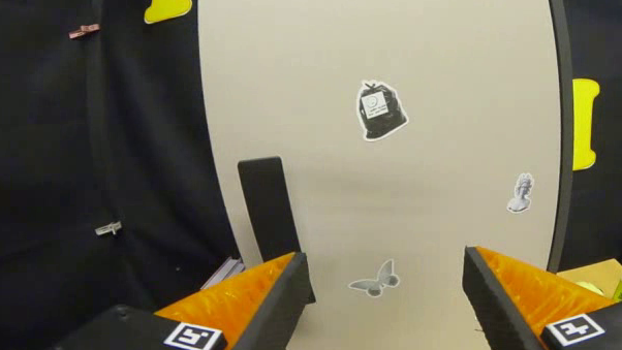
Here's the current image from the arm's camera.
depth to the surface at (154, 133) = 86.1cm
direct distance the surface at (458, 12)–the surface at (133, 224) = 104.3cm
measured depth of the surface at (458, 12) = 25.7cm
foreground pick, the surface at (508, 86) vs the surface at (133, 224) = The surface at (508, 86)
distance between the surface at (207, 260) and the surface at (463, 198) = 86.1cm
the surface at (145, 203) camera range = 92.6cm
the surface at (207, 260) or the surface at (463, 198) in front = The surface at (463, 198)
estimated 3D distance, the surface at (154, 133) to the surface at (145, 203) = 24.3cm
